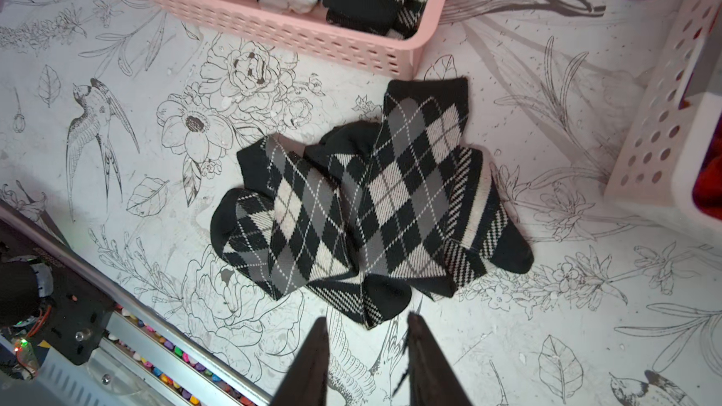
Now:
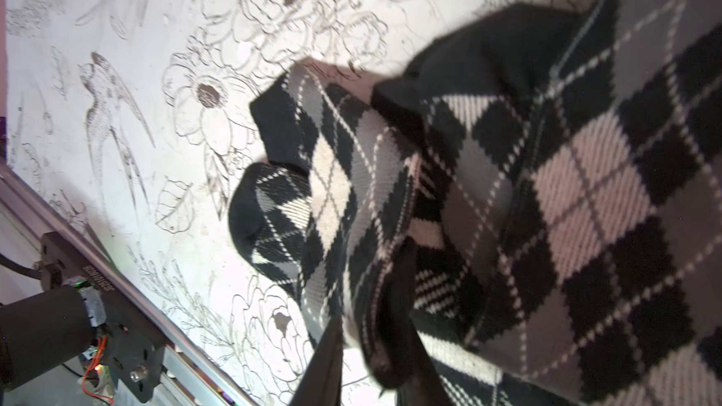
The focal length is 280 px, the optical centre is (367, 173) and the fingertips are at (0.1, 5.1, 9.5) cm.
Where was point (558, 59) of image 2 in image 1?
[374, 141]
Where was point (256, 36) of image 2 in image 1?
[236, 95]
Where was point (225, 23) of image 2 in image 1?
[216, 83]
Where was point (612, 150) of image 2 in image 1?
[396, 175]
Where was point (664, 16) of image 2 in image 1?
[403, 130]
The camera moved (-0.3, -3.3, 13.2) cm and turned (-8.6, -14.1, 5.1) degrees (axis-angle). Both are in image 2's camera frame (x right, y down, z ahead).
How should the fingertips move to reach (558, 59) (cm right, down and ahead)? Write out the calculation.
Same point in image 1: (374, 141)
Lens distortion: small
Without the rotation = (374, 141) rotated by (8.6, 14.1, -5.1) degrees = (441, 91)
Disparity in x = 441 - 558 = -117 px
Pixels from centre = 441 - 367 = 74 px
Depth = (focal length × move right - pixels from centre × move ahead) / disparity = (280 × (-0.3) - 74 × 13.2) / (-117) = (-84 - 976.8) / (-117) = -1060.8 / (-117) = 9.1 cm
Right of the camera ≈ 6.2 cm
Down from the camera ≈ -3.5 cm
Offset = (right, down, depth) - fingertips = (6.2, -3.5, 9.1) - (0.1, 5.1, 9.5) = (6.1, -8.6, -0.4) cm
If I closed now, would that point be between the fingertips? no
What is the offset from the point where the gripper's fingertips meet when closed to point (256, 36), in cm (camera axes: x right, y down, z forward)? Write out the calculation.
Same point in image 1: (236, 95)
Lens distortion: small
Without the rotation = (236, 95) rotated by (8.6, 14.1, -5.1) degrees = (301, 65)
Disparity in x = 301 - 256 = 45 px
Pixels from centre = 301 - 367 = -66 px
Depth = (focal length × move right - pixels from centre × move ahead) / disparity = (280 × (-0.3) - (-66) × 13.2) / 45 = (-84 - (-871.2)) / 45 = 787.2 / 45 = 17.5 cm
Right of the camera ≈ -6.9 cm
Down from the camera ≈ -8.0 cm
Offset = (right, down, depth) - fingertips = (-6.9, -8.0, 17.5) - (0.1, 5.1, 9.5) = (-7.0, -13.1, 8.0) cm
If I closed now, would that point be between the fingertips? no
